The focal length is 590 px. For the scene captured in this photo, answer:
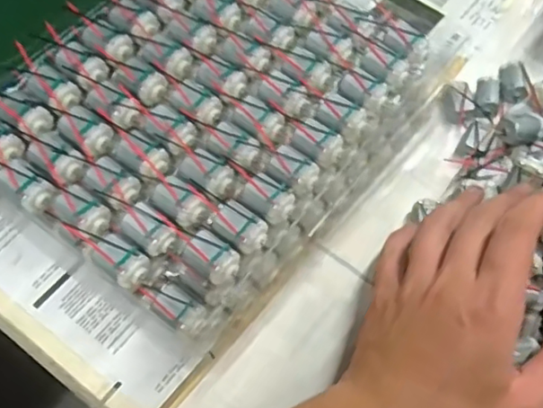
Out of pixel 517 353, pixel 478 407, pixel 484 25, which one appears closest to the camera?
pixel 478 407

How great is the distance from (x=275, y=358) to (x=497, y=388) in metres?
0.137

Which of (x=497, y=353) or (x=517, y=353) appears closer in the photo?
(x=497, y=353)

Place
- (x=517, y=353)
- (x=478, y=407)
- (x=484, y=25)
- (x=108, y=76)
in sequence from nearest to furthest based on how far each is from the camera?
(x=478, y=407), (x=517, y=353), (x=108, y=76), (x=484, y=25)

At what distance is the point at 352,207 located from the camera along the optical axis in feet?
1.286

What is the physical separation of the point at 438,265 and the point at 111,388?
20.0 cm

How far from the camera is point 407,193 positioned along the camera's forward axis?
0.396 metres

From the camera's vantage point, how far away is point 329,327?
1.170 ft

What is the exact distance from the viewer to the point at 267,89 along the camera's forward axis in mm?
354

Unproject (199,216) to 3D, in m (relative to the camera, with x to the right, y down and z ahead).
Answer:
(-0.038, 0.007, 0.321)

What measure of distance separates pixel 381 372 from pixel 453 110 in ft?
0.728

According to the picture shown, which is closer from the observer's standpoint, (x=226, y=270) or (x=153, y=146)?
(x=226, y=270)

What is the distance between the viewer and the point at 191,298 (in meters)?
0.313

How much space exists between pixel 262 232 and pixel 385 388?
0.103 metres

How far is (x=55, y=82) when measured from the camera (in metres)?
0.361

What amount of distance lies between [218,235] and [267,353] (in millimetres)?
87

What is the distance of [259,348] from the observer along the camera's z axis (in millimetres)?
354

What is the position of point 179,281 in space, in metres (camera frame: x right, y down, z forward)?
(-0.048, 0.042, 0.315)

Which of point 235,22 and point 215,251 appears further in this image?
point 235,22

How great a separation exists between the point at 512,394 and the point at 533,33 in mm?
304

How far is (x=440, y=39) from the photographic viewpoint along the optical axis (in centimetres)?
45.4

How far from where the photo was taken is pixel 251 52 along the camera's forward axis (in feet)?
1.199

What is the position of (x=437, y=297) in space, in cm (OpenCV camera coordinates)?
(8.1, 4.6, 28.0)
